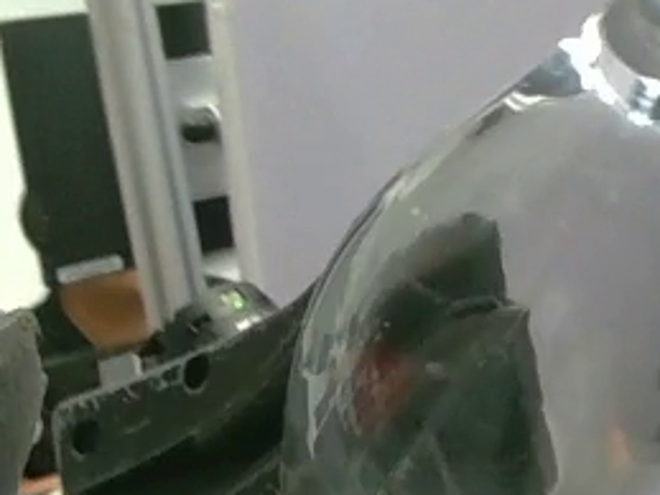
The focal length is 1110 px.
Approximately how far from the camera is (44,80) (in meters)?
0.87

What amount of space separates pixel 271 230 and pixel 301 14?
14.8cm

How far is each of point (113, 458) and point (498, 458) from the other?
0.13 m

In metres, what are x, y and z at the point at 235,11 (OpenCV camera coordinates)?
(-0.062, -0.159, 0.743)

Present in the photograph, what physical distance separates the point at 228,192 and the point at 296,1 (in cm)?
14.7

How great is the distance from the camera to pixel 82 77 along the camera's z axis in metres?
0.86

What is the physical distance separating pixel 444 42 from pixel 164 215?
0.678 ft

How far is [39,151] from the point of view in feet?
2.90

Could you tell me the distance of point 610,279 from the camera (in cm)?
12.0

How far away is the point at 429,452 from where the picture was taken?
5.22 inches

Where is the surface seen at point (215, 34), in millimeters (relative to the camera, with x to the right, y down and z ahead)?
(-77, -145, 756)

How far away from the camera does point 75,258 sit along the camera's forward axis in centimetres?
88.6

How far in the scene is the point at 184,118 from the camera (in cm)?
78.7

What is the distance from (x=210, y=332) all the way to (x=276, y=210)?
0.41 metres

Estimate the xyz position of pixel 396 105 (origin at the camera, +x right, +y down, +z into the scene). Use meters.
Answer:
(0.042, -0.089, 0.691)

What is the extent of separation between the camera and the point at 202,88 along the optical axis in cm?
79.5

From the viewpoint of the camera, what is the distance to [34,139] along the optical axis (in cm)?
88.4
